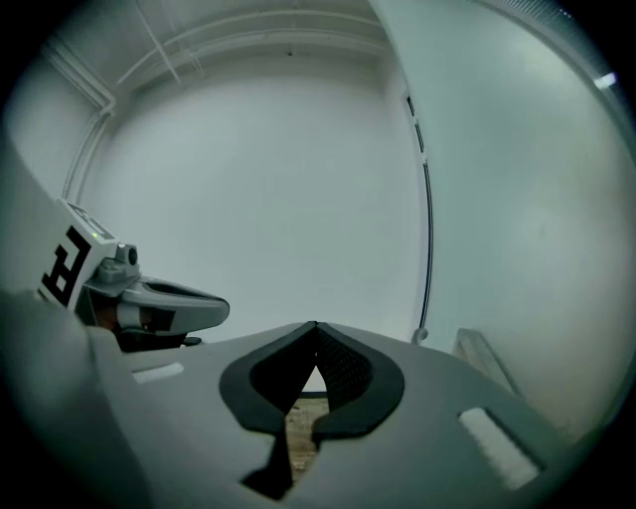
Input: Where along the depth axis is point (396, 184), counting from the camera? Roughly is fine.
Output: Point (396, 184) sits about 831 millimetres away.
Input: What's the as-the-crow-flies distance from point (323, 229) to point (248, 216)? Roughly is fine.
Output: Roughly 420 millimetres.
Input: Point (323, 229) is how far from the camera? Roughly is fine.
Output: Looks like 811 millimetres.
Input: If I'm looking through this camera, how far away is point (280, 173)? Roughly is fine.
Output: Point (280, 173) sits about 804 millimetres away.
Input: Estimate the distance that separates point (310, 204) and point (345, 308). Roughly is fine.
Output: I get 616 millimetres.
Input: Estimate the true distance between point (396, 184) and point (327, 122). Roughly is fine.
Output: My estimate is 631 millimetres.
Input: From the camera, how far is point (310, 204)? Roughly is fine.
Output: About 811 millimetres.
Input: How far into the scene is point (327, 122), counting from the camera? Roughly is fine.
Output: I'd estimate 847 millimetres.
